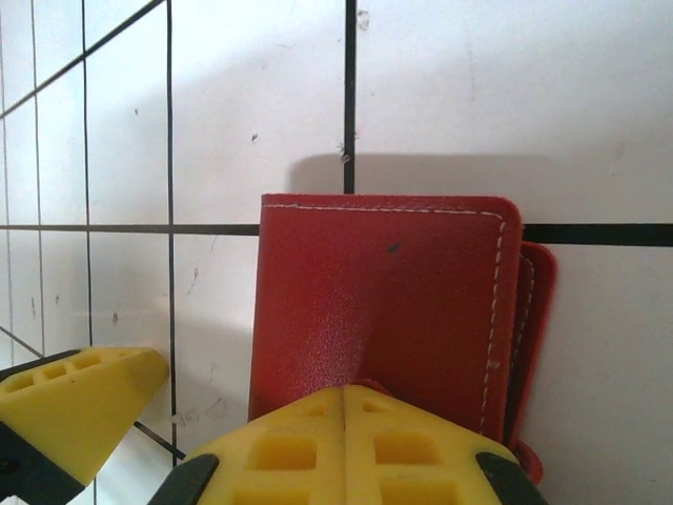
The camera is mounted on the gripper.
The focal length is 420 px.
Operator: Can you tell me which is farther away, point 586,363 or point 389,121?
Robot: Point 389,121.
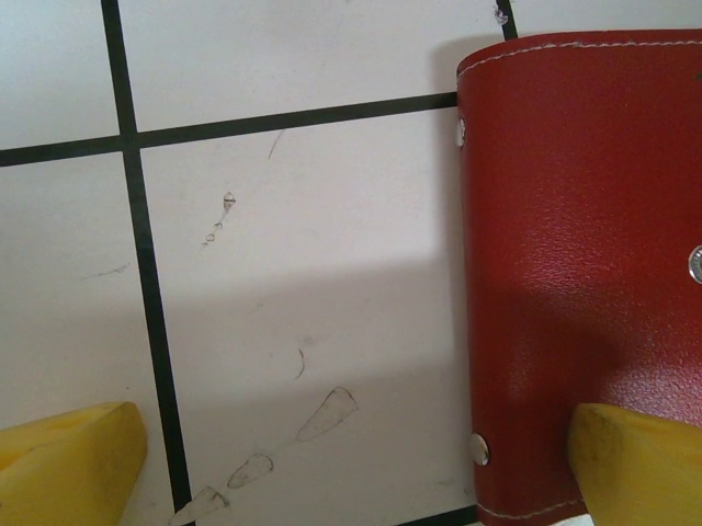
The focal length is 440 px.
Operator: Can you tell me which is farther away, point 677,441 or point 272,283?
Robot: Point 272,283.
